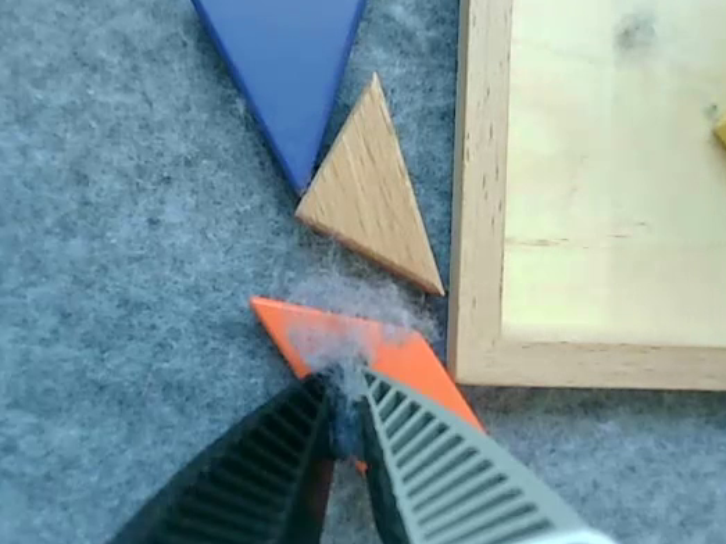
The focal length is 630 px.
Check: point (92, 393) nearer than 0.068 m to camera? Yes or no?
no
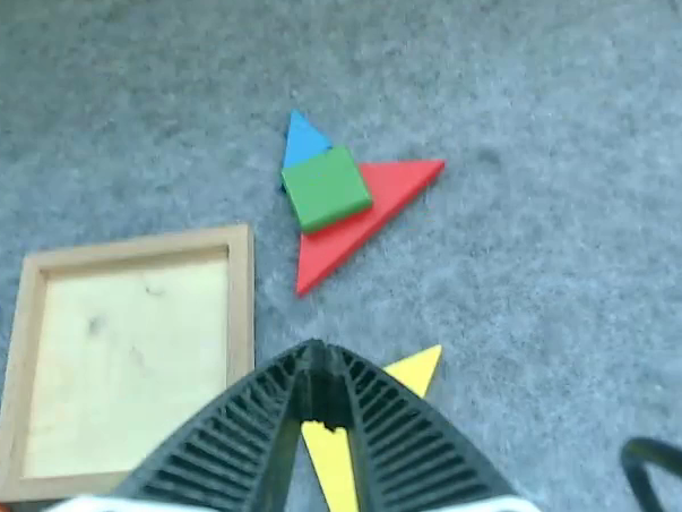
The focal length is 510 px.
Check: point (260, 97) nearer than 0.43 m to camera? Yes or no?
yes
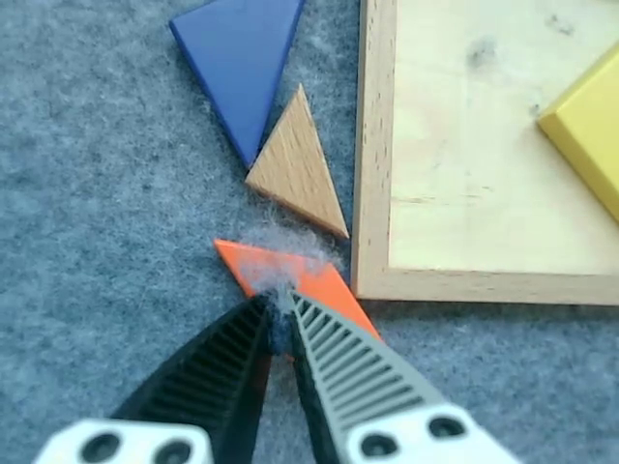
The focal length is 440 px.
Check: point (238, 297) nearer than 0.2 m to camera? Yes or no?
yes
